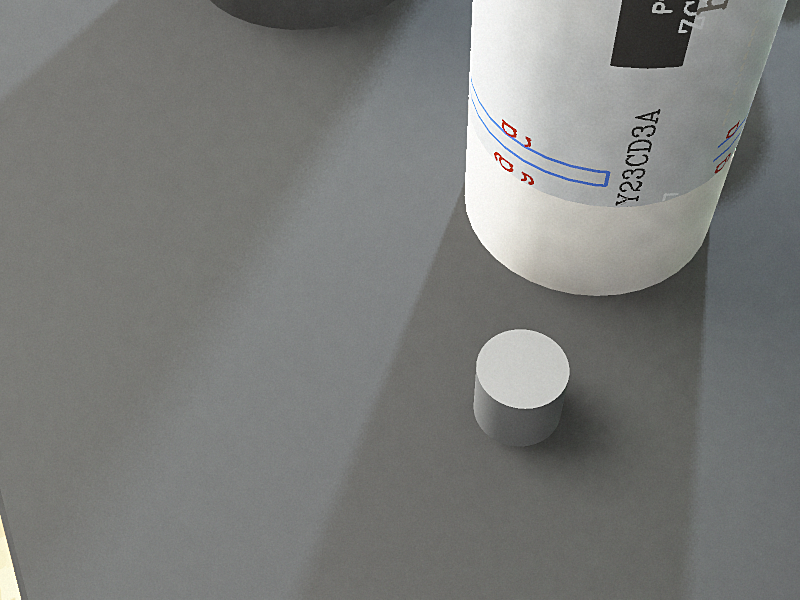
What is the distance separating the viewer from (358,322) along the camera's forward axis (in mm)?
305

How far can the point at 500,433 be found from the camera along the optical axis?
10.93 inches

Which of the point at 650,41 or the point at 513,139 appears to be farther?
the point at 513,139

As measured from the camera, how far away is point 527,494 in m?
0.273

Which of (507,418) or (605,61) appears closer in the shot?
(605,61)

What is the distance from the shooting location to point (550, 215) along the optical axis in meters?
0.285

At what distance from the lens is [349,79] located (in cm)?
36.3

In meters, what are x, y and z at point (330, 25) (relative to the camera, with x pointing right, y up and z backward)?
(-0.025, 0.098, -0.378)

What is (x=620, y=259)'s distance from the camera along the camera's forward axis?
294 mm

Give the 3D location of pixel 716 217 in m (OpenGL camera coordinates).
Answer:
(0.097, 0.025, -0.324)

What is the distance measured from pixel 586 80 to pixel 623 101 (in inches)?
0.41

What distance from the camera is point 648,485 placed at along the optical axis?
27.4 cm

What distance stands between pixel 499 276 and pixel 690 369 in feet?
0.199

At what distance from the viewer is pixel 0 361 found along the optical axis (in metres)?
0.300

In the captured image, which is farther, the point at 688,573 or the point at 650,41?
the point at 688,573

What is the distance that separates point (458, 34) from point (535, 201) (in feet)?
0.375

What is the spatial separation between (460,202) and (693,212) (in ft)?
0.243
